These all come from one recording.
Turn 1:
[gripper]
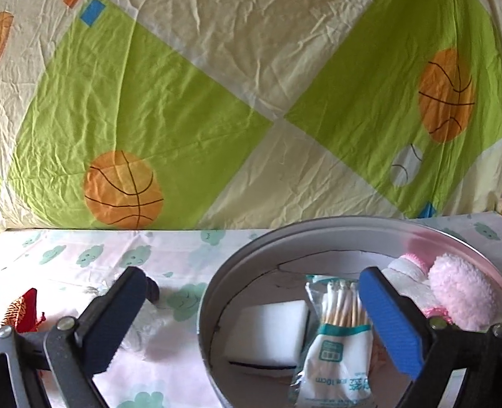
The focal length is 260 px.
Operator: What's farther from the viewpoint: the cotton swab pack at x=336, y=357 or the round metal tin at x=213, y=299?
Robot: the round metal tin
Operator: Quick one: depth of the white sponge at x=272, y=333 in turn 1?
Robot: 0.164 metres
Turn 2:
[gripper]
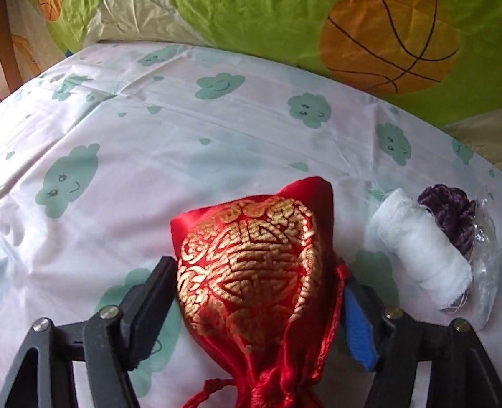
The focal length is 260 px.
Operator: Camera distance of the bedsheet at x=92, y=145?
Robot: 0.169 metres
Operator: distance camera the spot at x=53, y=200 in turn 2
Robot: 0.134 metres
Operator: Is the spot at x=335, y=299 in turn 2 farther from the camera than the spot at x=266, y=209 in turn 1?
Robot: nope
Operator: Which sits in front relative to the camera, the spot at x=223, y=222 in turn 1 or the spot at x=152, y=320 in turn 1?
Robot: the spot at x=152, y=320 in turn 1
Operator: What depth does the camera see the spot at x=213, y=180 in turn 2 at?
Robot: 0.162 metres
